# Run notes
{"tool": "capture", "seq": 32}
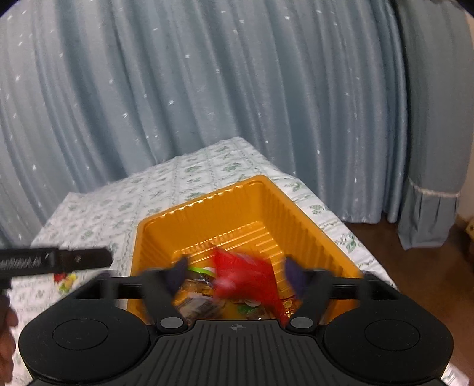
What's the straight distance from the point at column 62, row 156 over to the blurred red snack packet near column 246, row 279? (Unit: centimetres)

94.5

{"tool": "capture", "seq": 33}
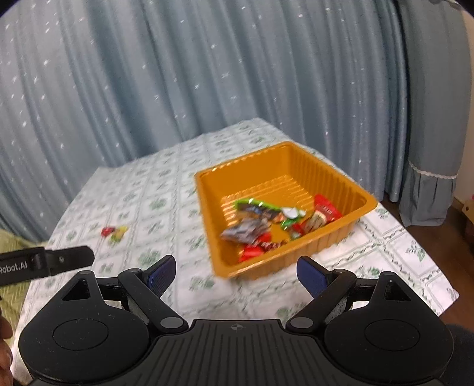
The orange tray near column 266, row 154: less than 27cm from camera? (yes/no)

no

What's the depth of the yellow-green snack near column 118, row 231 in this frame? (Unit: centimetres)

45.7

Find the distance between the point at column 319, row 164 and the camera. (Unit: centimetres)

34.0

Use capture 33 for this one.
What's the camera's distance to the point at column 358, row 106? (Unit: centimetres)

100.1

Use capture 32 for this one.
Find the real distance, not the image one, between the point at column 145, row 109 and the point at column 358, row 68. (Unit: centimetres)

95.5

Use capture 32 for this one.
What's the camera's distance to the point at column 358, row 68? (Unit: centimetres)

78.1

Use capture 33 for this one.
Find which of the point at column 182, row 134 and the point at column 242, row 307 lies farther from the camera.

point at column 182, row 134

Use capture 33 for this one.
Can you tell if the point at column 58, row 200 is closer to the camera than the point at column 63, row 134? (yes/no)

no

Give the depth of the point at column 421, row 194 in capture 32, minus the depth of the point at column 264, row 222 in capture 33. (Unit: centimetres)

48.7

